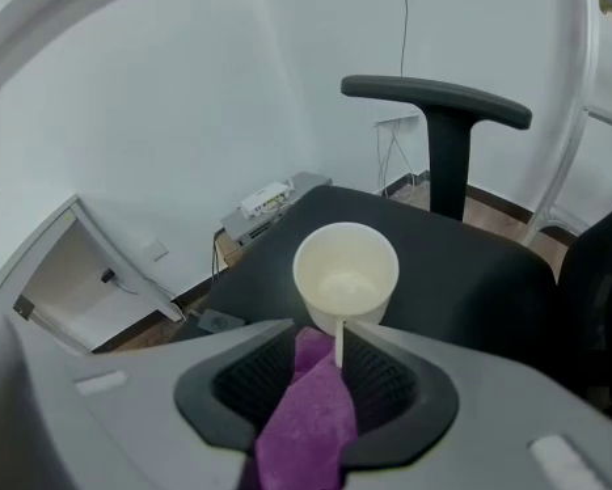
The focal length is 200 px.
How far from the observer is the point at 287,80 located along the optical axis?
646 mm

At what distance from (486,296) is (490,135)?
1.07 meters

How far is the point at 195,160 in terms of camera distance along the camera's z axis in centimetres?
66.9

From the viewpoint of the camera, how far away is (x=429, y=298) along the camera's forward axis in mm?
185

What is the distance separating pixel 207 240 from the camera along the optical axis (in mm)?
865

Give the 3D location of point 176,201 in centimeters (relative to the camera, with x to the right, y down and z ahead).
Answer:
(-52.5, -16.7, 71.0)

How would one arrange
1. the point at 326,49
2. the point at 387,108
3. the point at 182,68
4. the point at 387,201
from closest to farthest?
the point at 387,201 < the point at 182,68 < the point at 326,49 < the point at 387,108

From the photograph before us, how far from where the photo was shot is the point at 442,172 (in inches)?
9.23

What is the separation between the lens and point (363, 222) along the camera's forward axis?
0.28 metres

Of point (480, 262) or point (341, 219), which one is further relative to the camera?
point (341, 219)

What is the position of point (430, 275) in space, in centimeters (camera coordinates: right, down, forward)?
(14.0, 3.7, 19.9)

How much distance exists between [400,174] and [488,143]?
530mm

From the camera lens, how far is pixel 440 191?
254 mm

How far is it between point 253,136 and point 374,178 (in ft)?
2.22

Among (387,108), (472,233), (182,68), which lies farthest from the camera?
(387,108)

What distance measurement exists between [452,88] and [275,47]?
761mm

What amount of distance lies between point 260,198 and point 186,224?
1.180ft

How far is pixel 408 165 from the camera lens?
104.6cm

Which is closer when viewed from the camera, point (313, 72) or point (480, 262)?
point (480, 262)

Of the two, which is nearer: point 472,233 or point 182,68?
point 472,233

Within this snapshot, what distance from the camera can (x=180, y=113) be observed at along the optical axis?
1.805ft

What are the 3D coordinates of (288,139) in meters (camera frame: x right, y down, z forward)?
(-0.080, -0.463, 0.796)

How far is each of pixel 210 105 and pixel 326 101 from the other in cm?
47.7
